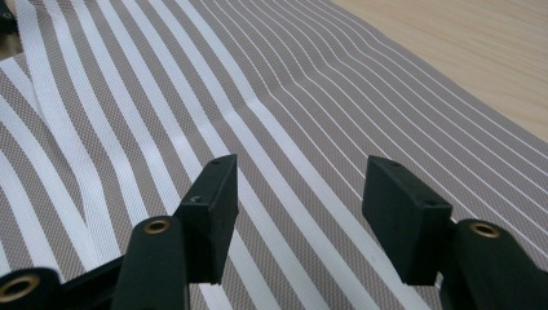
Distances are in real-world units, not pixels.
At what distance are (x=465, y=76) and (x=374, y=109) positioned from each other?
95 millimetres

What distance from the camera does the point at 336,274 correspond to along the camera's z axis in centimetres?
16.3

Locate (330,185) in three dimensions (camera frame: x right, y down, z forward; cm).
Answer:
(3.9, 2.1, 19.5)

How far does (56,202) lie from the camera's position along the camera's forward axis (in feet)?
0.647

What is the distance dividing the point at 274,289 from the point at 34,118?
0.775 feet

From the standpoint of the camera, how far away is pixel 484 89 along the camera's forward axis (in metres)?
0.238

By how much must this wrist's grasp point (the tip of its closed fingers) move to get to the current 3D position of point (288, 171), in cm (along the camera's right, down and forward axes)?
(0.2, 0.5, 9.0)

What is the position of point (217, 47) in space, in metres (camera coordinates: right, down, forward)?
(-0.054, -0.105, 0.273)

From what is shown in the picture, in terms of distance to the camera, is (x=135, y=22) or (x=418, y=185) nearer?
(x=418, y=185)

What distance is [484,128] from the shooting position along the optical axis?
0.215 m

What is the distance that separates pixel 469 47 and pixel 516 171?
0.140 meters

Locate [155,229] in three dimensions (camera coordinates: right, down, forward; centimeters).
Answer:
(-2.8, 1.8, 6.8)

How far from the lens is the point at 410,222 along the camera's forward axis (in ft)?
0.248

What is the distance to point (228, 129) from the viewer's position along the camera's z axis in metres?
0.226

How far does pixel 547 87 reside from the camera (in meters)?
0.236

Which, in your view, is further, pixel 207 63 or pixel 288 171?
pixel 207 63

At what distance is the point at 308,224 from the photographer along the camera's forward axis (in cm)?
18.1

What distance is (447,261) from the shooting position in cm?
7.0

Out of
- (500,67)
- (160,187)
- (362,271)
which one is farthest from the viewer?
(500,67)

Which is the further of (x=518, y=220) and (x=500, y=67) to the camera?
(x=500, y=67)

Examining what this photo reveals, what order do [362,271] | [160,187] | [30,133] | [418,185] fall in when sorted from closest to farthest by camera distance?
[418,185] → [362,271] → [160,187] → [30,133]

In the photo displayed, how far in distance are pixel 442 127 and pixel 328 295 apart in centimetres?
15.4

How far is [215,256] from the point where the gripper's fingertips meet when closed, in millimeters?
49

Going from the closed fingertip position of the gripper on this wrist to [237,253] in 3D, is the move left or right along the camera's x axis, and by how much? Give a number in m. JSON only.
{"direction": "left", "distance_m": 0.031}

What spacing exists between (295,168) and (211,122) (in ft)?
0.266

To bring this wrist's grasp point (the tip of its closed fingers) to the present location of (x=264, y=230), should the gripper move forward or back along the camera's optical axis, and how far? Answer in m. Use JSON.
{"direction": "forward", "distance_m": 0.067}

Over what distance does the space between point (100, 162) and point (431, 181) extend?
24.1 cm
